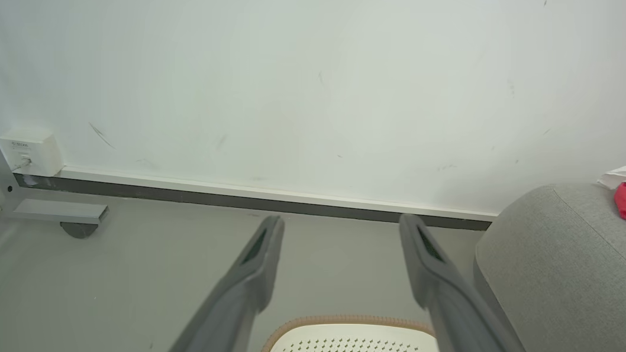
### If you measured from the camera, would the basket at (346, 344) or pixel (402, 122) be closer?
The basket at (346, 344).

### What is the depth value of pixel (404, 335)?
Roughly 43.1cm.

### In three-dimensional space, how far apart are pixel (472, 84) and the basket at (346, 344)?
Roughly 60.0cm.

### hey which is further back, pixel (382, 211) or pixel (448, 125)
Pixel (382, 211).

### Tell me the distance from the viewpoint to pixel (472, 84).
Roughly 63.8cm.

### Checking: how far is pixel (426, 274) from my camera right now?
Roughly 7.7cm.

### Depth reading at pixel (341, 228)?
Roughly 80.9cm.

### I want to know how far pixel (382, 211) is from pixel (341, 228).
Roughly 13.1cm.

